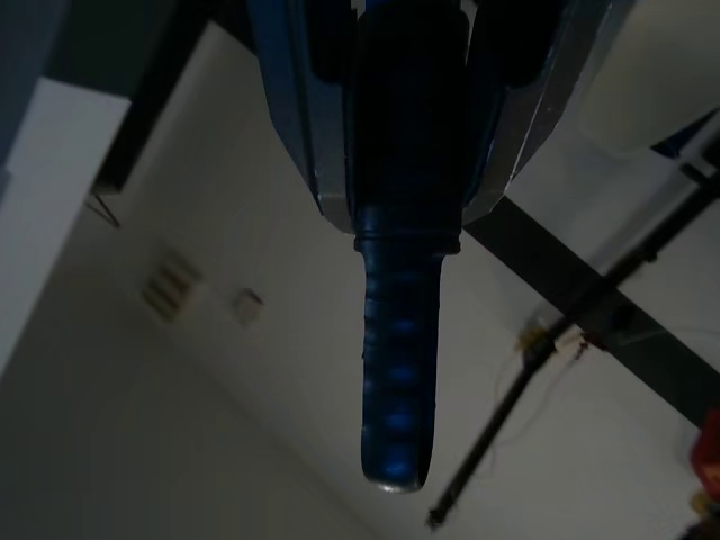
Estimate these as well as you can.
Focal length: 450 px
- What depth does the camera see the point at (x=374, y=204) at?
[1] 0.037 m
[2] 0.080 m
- 2
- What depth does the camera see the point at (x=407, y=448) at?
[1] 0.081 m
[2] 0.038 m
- 1
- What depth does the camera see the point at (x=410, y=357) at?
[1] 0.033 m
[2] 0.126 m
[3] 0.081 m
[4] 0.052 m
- 3
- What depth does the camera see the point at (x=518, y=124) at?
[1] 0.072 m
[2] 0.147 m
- 1
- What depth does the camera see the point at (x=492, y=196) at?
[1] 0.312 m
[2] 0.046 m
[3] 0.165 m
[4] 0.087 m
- 4
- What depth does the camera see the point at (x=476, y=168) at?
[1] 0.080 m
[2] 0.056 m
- 1
